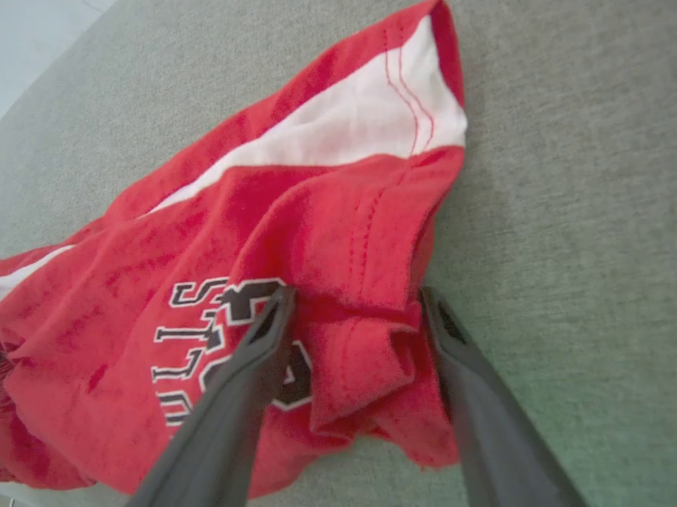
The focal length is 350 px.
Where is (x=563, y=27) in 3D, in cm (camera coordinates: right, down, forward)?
(6.8, -6.9, 9.8)

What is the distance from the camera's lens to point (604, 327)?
0.271ft

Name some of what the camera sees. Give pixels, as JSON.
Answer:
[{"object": "leg hem", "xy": [404, 232]}]

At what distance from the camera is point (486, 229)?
10.1cm

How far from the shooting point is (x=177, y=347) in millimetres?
119

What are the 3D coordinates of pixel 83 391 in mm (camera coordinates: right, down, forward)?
(-115, 62, 160)

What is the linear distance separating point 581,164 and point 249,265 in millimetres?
98

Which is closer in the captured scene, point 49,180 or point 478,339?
point 478,339

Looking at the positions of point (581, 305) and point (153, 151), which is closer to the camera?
point (581, 305)

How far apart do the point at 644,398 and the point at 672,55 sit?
0.292ft

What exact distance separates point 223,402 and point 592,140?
0.367 ft

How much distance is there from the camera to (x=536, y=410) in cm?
8.8

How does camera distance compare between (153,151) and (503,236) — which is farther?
(153,151)

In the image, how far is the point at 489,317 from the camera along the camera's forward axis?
0.097 meters

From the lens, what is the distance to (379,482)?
0.350ft

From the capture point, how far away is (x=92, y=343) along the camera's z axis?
0.163 m

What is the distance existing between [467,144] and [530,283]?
0.047 metres

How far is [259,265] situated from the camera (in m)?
0.104
